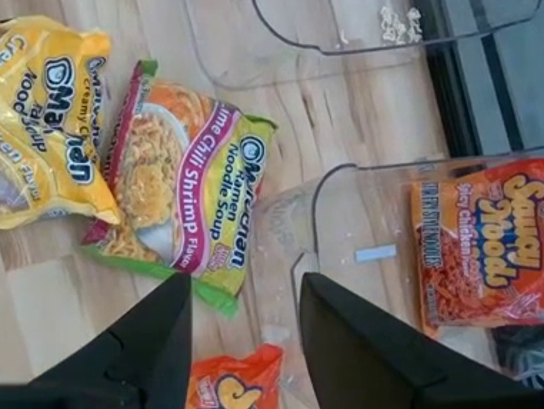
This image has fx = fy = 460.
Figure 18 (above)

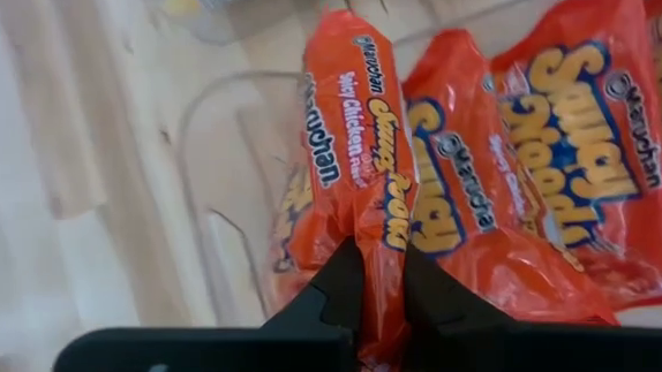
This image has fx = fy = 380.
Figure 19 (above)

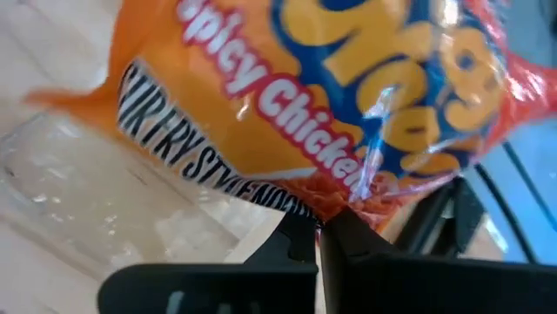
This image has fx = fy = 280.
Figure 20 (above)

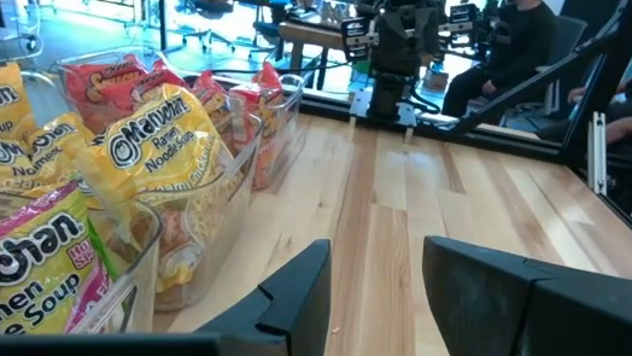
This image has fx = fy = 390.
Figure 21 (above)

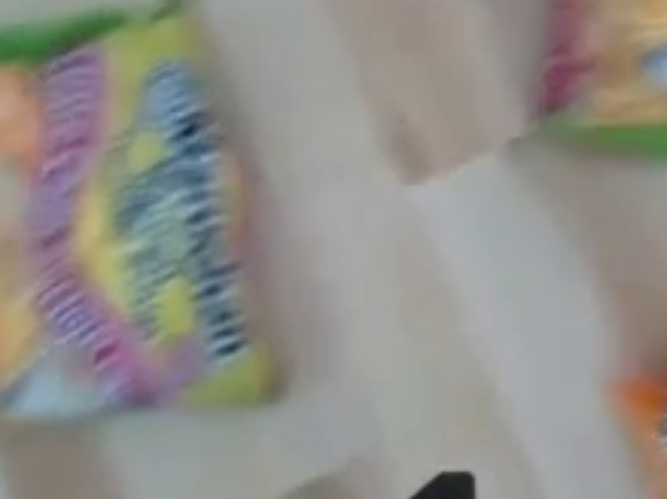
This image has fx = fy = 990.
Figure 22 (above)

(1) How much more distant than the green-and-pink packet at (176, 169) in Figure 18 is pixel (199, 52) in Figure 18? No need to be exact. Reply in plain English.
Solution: Approximately 6 centimetres.
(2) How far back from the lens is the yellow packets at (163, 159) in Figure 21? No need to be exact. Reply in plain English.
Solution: Around 29 centimetres.
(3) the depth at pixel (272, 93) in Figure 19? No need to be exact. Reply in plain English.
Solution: Pixel (272, 93) in Figure 19 sits about 26 centimetres away.
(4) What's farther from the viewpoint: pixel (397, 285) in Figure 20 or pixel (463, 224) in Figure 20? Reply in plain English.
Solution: Pixel (463, 224) in Figure 20 sits farther back.
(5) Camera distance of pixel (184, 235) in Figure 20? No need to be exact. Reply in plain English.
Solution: Roughly 20 centimetres.
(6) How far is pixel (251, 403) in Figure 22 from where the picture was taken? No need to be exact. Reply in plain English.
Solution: It's roughly 34 centimetres from the lens.
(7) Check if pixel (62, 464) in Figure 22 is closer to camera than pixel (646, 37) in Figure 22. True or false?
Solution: false
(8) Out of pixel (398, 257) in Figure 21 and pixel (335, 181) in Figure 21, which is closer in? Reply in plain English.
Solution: Pretty sure it's pixel (398, 257) in Figure 21.
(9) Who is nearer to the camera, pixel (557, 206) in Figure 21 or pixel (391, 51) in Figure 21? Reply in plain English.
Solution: Pixel (557, 206) in Figure 21 is closer.
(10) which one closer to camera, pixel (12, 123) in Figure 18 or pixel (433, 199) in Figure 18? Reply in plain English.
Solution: Pixel (12, 123) in Figure 18 is closer to the camera.
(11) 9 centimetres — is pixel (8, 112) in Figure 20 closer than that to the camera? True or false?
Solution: false
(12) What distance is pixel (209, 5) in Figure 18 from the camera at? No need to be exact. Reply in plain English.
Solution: 36 centimetres, roughly.
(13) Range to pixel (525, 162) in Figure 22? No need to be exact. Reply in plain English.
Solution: It's 33 centimetres away.
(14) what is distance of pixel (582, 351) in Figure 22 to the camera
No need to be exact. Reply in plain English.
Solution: It's 33 centimetres away.
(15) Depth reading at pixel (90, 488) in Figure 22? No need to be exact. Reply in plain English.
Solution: Estimated at 37 centimetres.
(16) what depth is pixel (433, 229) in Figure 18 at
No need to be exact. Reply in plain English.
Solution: Close to 42 centimetres.
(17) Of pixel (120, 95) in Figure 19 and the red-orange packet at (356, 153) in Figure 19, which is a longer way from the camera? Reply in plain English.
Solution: Pixel (120, 95) in Figure 19, it's more distant.
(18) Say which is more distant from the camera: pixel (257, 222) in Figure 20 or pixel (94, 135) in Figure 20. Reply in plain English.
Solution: Pixel (257, 222) in Figure 20 is farther.
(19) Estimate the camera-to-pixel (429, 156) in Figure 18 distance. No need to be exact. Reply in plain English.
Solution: I'd estimate 46 centimetres.
